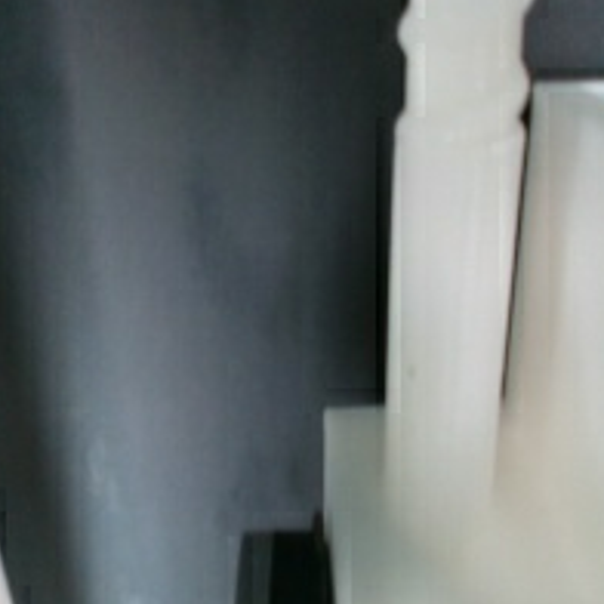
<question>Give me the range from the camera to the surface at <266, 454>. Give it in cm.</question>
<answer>10.0</answer>
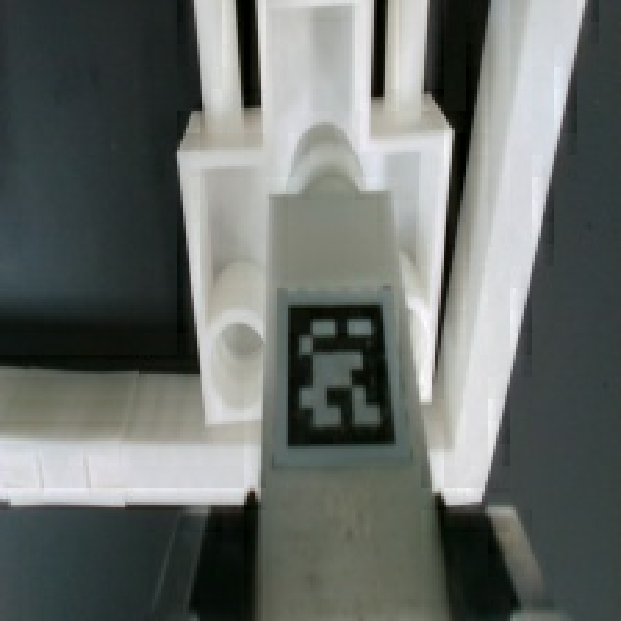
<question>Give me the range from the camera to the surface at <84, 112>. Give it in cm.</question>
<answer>17.9</answer>
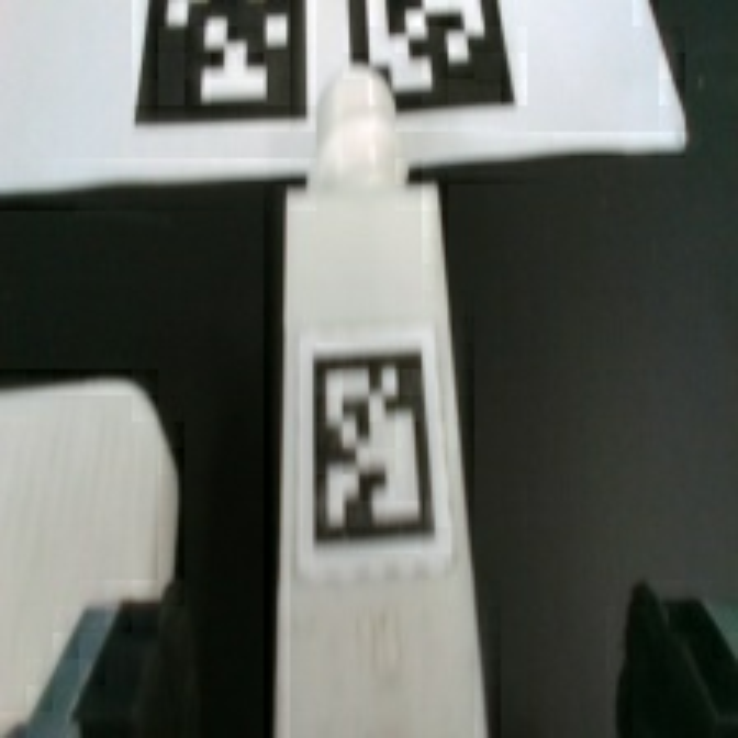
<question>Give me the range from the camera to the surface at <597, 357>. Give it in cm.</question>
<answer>13.0</answer>
